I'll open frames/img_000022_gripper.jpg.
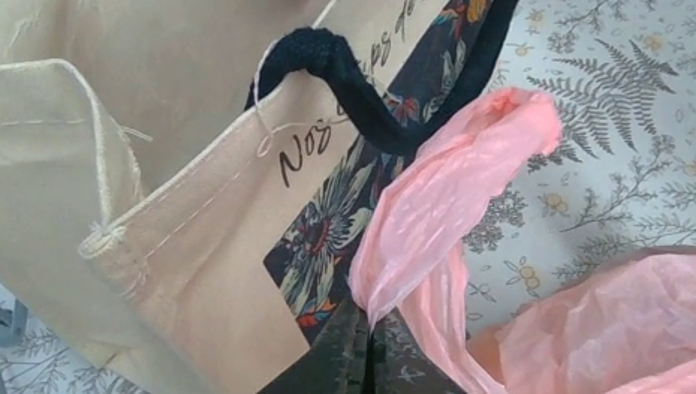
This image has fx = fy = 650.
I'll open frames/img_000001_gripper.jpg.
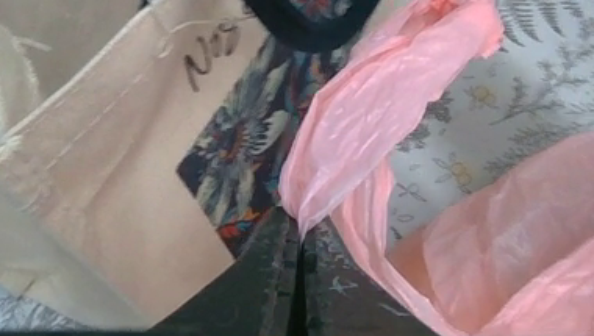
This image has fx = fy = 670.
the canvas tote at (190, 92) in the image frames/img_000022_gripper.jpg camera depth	16 inches.
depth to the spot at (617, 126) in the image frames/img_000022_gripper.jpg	19 inches.
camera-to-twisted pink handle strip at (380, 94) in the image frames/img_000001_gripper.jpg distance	6 inches.
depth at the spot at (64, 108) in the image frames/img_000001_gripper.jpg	7 inches.
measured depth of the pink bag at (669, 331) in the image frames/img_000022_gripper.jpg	10 inches.
